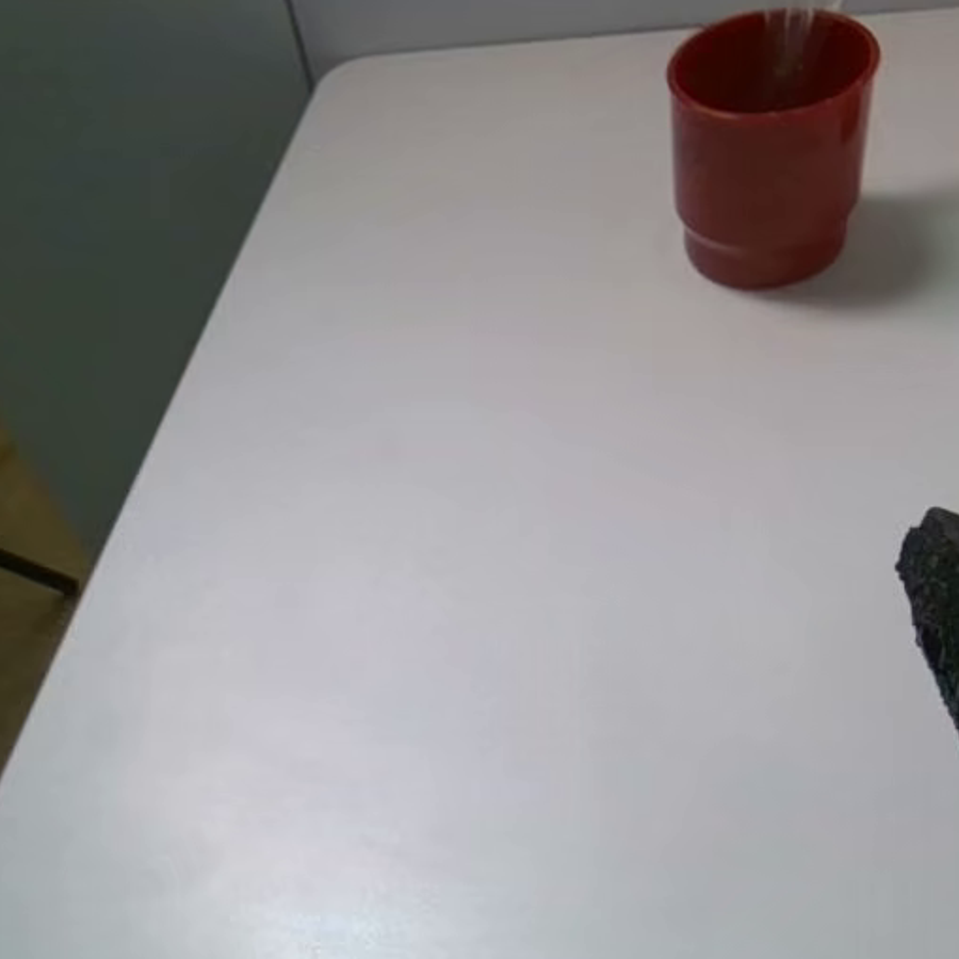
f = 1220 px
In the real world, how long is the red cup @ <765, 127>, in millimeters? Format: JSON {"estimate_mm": 113}
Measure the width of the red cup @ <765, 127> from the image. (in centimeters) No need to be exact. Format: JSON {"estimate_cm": 7}
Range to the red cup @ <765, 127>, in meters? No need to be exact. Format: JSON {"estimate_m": 0.47}
